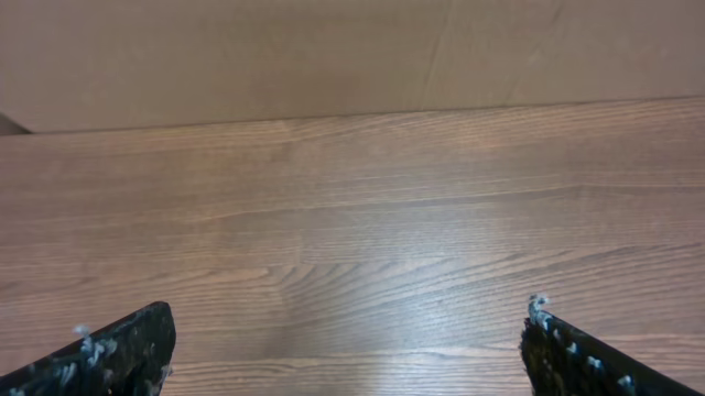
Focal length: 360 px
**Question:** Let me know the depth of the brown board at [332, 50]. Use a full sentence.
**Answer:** The brown board at [332, 50] has a depth from the camera of 48.5 centimetres.

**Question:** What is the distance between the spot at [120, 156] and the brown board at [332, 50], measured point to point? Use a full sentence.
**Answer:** The spot at [120, 156] and the brown board at [332, 50] sit about 40.2 centimetres from each other.

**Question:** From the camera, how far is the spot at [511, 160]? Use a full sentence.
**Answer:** In this image, the depth of the spot at [511, 160] is roughly 58.2 centimetres.

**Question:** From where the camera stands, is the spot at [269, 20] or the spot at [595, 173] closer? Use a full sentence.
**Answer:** Out of the spot at [269, 20] and the spot at [595, 173], closest to the camera is the spot at [269, 20].

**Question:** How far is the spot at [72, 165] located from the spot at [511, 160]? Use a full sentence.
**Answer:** A straight line from the spot at [72, 165] to the spot at [511, 160] would be 72.9 centimetres long.

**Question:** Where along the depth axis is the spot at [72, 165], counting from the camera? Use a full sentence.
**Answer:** The range from the camera to the spot at [72, 165] is 59.3 centimetres.

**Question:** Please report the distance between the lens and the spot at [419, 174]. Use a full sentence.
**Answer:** Relative to the camera, the spot at [419, 174] sits at a depth of 57.5 centimetres.

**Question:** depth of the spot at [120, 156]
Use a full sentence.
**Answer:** From where the picture was taken, the spot at [120, 156] is about 59.8 centimetres away.

